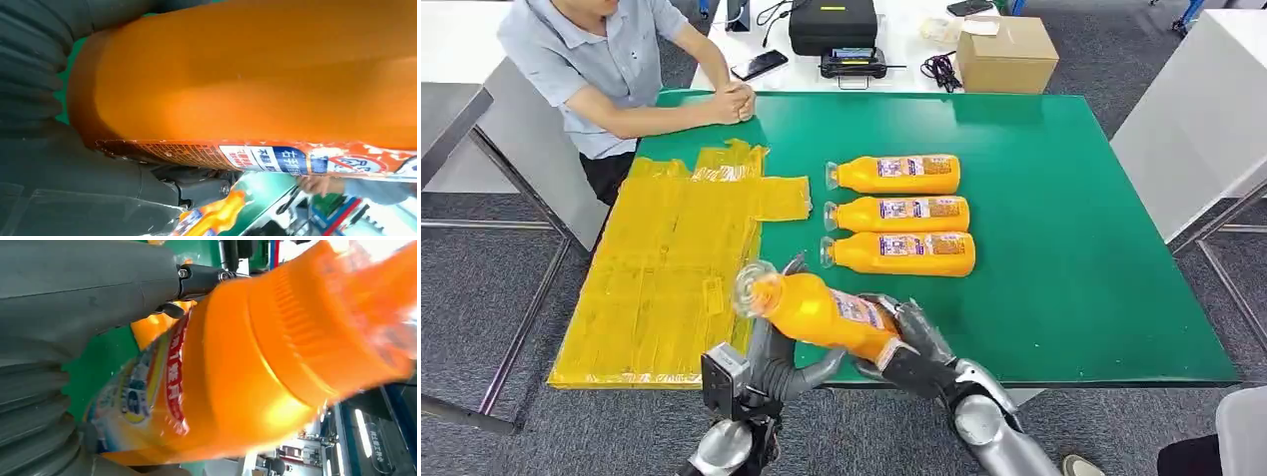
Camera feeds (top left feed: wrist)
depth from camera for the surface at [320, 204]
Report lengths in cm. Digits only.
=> 254.6
